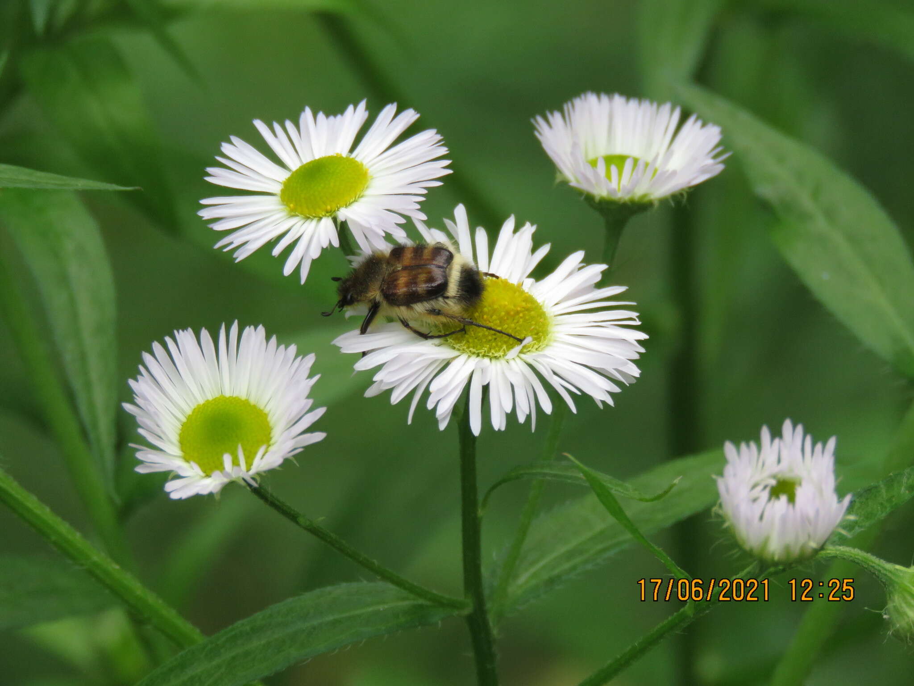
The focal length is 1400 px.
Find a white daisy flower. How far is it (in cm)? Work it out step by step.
Position in the image: (520, 312)
Endpoints: (342, 350), (635, 315)
Size in the image = √((635 − 342)² + (350 − 315)²) = 295 px
Physical size ≈ 2.0 cm
Distance = focal length × physical size / size in the image = 1400 × 2.0 / 295 = 9.5 cm
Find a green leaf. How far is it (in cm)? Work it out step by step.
Position in the image: (607, 536)
Endpoints: (508, 589), (722, 463)
Size in the image = √((722 − 508)² + (589 − 463)²) = 248 px
Physical size ≈ 1.9 cm
Distance = focal length × physical size / size in the image = 1400 × 1.9 / 248 = 10.7 cm
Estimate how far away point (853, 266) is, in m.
0.115
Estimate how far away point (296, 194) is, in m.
0.096
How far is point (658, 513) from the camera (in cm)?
10.4
